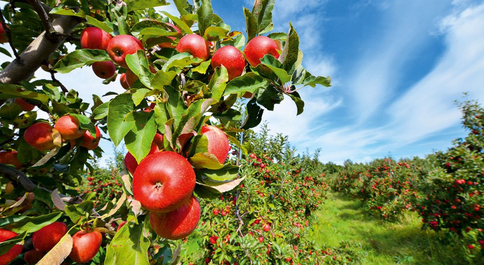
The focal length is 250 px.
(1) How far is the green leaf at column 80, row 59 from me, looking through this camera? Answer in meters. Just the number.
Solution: 0.40
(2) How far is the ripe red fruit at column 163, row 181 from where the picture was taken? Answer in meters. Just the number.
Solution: 0.28
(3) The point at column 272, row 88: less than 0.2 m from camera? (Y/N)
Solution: N.
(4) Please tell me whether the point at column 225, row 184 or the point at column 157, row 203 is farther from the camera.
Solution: point at column 225, row 184
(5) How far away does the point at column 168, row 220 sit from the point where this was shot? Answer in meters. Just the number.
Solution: 0.32
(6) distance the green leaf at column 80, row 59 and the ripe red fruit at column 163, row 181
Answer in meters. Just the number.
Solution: 0.27
